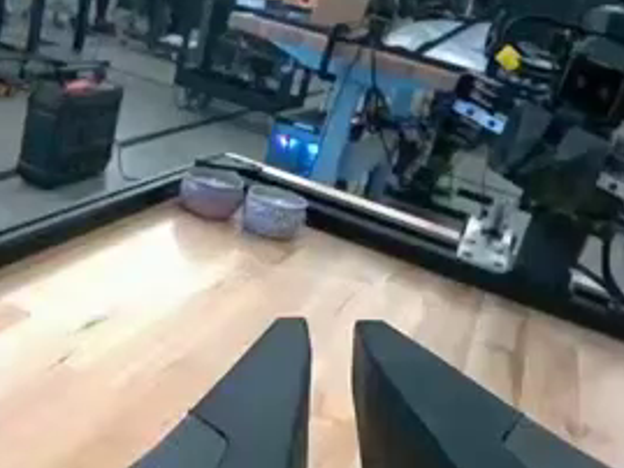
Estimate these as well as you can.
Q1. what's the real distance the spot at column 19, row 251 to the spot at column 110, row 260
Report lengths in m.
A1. 0.073 meters

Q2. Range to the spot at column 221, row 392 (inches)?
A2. It's roughly 3.1 inches from the lens.

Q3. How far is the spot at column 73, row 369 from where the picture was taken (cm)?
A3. Depth: 43.7 centimeters.

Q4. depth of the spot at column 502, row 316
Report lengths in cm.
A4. It's roughly 72.0 centimeters from the lens.

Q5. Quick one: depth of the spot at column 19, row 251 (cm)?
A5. Somewhere near 54.5 centimeters.

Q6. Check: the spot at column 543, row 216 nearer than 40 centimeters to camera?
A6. nope

